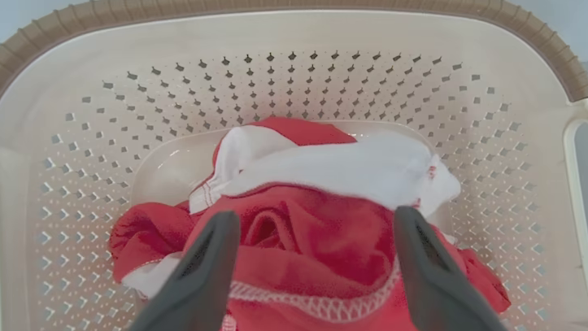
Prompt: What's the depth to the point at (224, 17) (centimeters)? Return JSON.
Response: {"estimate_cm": 18.3}

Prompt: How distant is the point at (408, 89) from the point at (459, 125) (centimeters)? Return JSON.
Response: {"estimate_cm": 3.7}

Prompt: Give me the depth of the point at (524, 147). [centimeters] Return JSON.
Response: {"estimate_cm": 18.9}

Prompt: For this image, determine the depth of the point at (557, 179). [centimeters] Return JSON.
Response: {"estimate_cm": 17.5}

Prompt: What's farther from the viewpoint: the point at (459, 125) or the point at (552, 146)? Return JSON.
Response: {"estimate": "point at (459, 125)"}

